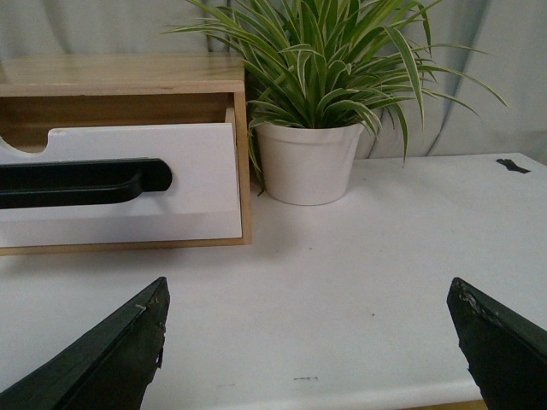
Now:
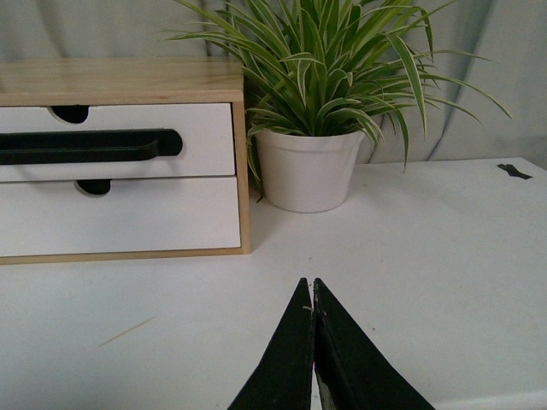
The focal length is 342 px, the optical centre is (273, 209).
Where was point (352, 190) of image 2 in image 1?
[352, 183]
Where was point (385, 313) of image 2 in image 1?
[384, 300]
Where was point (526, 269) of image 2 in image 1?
[523, 258]
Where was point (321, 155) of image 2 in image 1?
[321, 147]
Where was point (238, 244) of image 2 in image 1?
[239, 235]
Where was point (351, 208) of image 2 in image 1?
[351, 201]
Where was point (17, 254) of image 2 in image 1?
[22, 244]
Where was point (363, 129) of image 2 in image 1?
[363, 121]
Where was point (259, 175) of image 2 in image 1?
[260, 167]
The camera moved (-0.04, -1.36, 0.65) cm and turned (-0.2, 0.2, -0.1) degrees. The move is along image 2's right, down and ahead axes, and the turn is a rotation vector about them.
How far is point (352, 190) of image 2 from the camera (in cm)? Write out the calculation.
Same point in image 1: (352, 183)
Lens distortion: small
Corrected for the turn = (352, 183) rotated by (0.2, -0.2, 0.1) degrees = (351, 182)
Shift in y = 182 − 190 = -8 px, too small to triangulate
Estimated depth ≈ 60.6 cm
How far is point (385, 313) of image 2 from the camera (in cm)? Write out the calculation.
Same point in image 1: (384, 300)
Lens distortion: small
Corrected for the turn = (384, 300) rotated by (0.2, -0.2, 0.1) degrees = (382, 299)
Shift in y = 299 − 313 = -14 px
Pixels from centre = 299 − 209 = 90 px
Depth = (focal length × move down − pixels from centre × move ahead) ÷ shift = (342 × (-1.36) − 90 × 0.65) ÷ (-14) = (-465.12 − 58.5) ÷ (-14) = -523.62 ÷ (-14) = 37.4 cm
